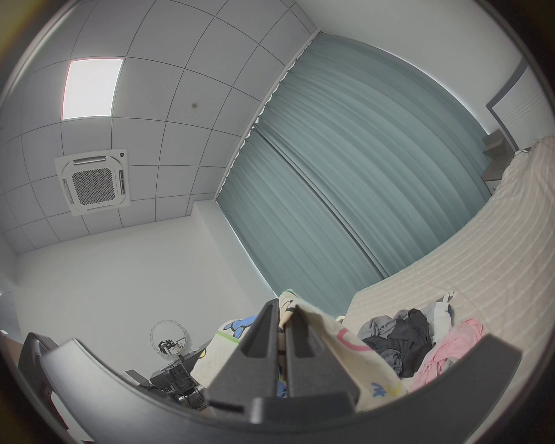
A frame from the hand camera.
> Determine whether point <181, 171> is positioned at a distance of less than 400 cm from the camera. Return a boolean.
True
